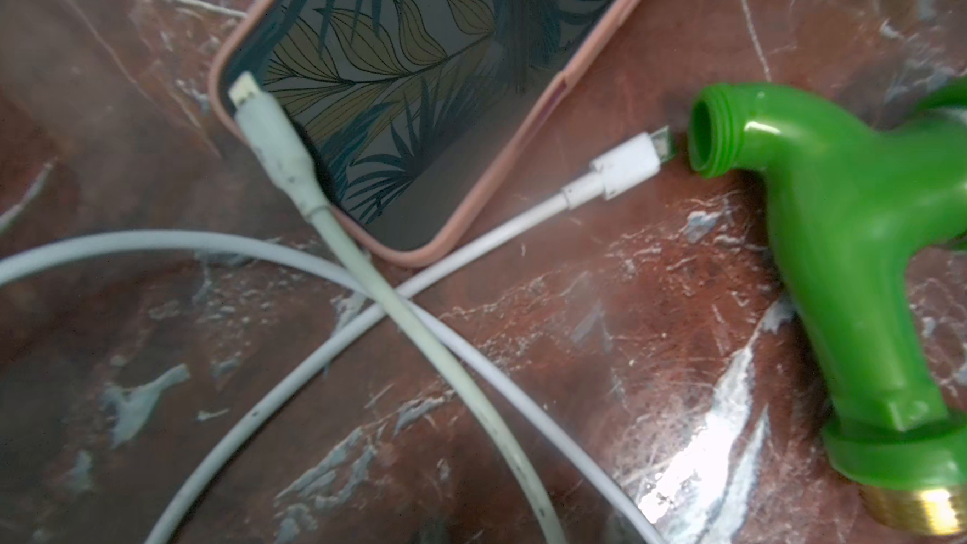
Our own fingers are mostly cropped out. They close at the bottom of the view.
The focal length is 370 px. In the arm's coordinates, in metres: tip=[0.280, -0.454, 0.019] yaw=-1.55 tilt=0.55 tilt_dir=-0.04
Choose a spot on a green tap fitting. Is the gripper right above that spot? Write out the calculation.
Green tap fitting: at (870, 195)
Where the gripper would land: (523, 524)
Gap right in the picture: about 0.077 m
Gap up in the picture: about 0.075 m
Picture right, in the arm's axes = (cos(yaw), sin(yaw)) = (cos(-1.55), sin(-1.55)) = (0.021, -1.000)
Picture up, in the arm's axes = (-sin(yaw), cos(yaw)) = (1.000, 0.021)
Move = gap right * picture right + gap up * picture up = 0.077 * (0.021, -1.000) + 0.075 * (1.000, 0.021) = (0.077, -0.075) m
Goal = tip + move = (0.280, -0.454) + (0.077, -0.075) = (0.357, -0.529) m
Distance to move = sqrt(0.077^2 + (-0.075)^2) = 0.107 m
Lined up (within 0.02 m)? 0.107 >= 0.02, so no
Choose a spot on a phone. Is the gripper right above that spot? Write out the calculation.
Phone: at (416, 85)
Where the gripper would land: (523, 524)
Gap right in the picture: about -0.028 m
Gap up in the picture: about 0.108 m
Picture right, in the arm's axes = (cos(yaw), sin(yaw)) = (cos(-1.55), sin(-1.55)) = (0.021, -1.000)
Picture up, in the arm's axes = (-sin(yaw), cos(yaw)) = (1.000, 0.021)
Move = gap right * picture right + gap up * picture up = -0.028 * (0.021, -1.000) + 0.108 * (1.000, 0.021) = (0.107, 0.030) m
Goal = tip + move = (0.280, -0.454) + (0.107, 0.030) = (0.387, -0.424) m
Distance to move = sqrt(0.107^2 + 0.030^2) = 0.111 m
Lined up (within 0.02 m)? 0.111 >= 0.02, so no
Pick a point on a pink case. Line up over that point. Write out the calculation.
Pink case: at (420, 257)
Where the gripper would land: (523, 524)
Gap right in the picture: about -0.027 m
Gap up in the picture: about 0.066 m
Picture right, in the arm's axes = (cos(yaw), sin(yaw)) = (cos(-1.55), sin(-1.55)) = (0.021, -1.000)
Picture up, in the arm's axes = (-sin(yaw), cos(yaw)) = (1.000, 0.021)
Move = gap right * picture right + gap up * picture up = -0.027 * (0.021, -1.000) + 0.066 * (1.000, 0.021) = (0.065, 0.028) m
Goal = tip + move = (0.280, -0.454) + (0.065, 0.028) = (0.345, -0.426) m
Distance to move = sqrt(0.065^2 + 0.028^2) = 0.071 m
Lined up already (within 0.02 m)? 0.071 >= 0.02, so no
